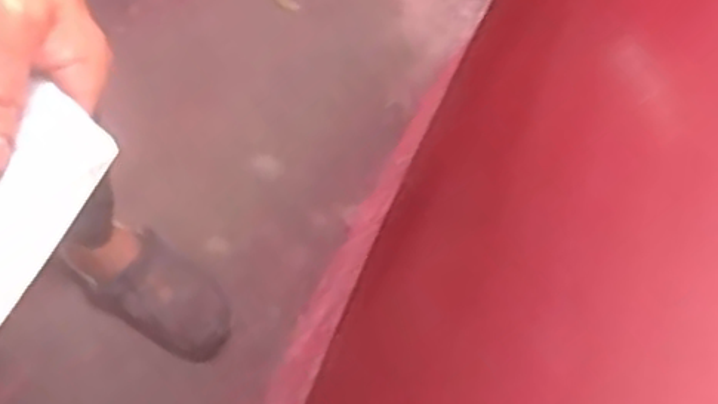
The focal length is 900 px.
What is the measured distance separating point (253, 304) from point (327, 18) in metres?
0.486

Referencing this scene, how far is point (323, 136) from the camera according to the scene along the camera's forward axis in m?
1.345

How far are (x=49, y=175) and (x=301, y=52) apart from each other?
1075mm

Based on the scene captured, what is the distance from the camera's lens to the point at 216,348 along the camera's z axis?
3.775ft

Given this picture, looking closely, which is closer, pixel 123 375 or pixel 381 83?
pixel 123 375

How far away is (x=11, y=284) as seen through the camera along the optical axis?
1.132ft

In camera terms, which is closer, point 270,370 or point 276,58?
point 270,370

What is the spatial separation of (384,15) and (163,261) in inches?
20.96

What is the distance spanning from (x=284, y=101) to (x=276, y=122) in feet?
0.126

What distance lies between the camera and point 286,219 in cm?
129.5

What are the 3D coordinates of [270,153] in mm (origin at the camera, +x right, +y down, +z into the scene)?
(-136, -74, 1349)

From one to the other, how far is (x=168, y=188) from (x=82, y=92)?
38.26 inches

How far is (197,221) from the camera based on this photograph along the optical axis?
1.306 meters

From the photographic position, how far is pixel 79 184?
0.360 metres

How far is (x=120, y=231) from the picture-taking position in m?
1.208

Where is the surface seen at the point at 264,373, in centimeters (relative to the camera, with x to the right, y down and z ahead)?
(-12.7, 22.6, 118.4)

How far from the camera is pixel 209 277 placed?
1.197 meters

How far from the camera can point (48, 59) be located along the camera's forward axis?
35.5 cm

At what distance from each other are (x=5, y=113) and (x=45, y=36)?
0.035 metres

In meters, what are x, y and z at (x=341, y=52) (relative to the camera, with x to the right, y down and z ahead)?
(-0.030, -0.235, 1.403)
